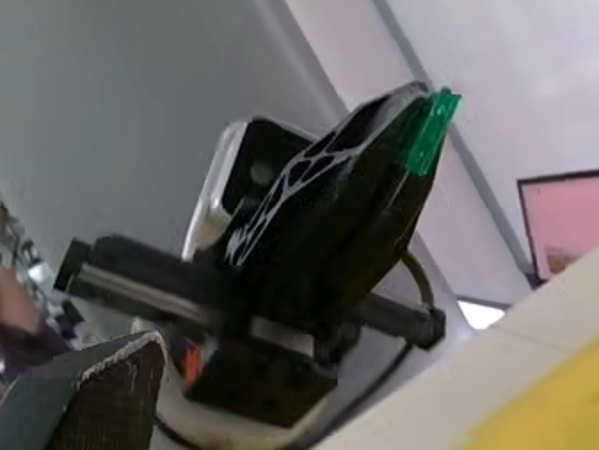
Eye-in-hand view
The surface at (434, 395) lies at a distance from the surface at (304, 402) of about 47.5 cm.
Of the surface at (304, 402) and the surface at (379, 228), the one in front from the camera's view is the surface at (379, 228).
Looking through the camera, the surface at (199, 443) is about 23.1 cm away.
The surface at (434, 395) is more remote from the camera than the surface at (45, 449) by 58.5 cm.
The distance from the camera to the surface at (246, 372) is 19.3 cm.
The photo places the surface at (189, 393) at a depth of 20.4 cm.
